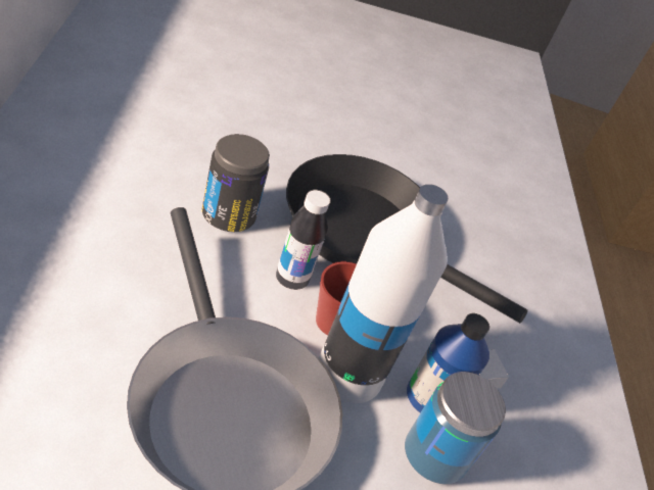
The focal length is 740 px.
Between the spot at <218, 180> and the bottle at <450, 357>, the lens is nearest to the bottle at <450, 357>.
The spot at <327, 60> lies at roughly 58.0 in from the camera.
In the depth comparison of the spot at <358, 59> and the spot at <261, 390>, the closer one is the spot at <261, 390>.
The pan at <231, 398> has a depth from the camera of 34.2 in.
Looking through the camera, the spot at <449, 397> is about 31.5 in away.
